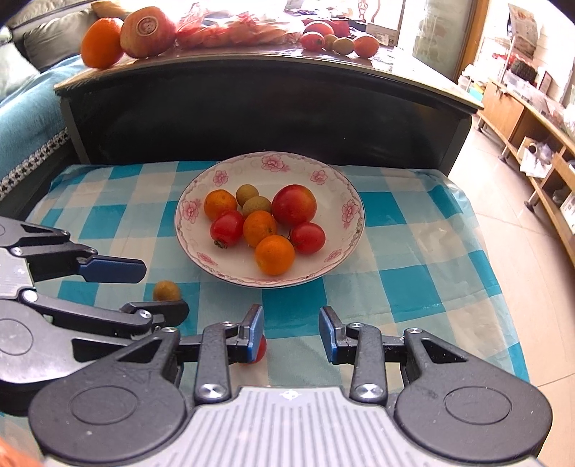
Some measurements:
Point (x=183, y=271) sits 241mm from the camera.
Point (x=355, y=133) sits 316mm from the camera.
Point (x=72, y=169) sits 324mm from the camera.
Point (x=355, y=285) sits 241mm from the camera.
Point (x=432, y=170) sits 335mm from the camera.
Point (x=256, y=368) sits 192mm from the camera.
